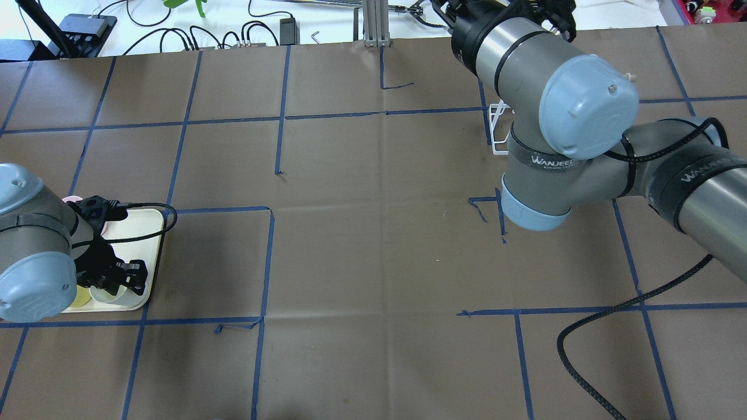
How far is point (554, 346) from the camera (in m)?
0.75
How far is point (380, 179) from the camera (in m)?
0.91
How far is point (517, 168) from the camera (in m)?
0.41
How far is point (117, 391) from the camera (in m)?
0.75
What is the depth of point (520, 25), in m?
0.39
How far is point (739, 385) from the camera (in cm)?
71.1
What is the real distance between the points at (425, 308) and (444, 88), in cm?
54.1
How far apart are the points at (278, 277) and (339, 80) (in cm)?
52.1
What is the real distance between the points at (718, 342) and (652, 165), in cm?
56.6
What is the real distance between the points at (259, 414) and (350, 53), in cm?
85.4
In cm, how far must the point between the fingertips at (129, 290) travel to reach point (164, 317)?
8.7
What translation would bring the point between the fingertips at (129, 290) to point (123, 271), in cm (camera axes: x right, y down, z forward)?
3.4, -4.6, -7.5
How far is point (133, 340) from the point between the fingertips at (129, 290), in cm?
11.0
